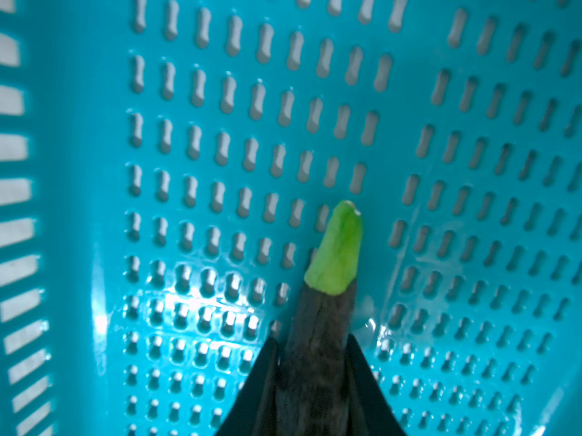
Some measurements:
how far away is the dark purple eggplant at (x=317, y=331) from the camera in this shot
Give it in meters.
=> 0.071
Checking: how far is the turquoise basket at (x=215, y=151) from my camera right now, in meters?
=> 0.080
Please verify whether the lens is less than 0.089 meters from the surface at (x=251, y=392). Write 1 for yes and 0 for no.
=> 1
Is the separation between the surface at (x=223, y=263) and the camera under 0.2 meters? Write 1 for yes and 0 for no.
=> 1
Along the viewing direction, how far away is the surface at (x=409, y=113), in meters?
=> 0.073
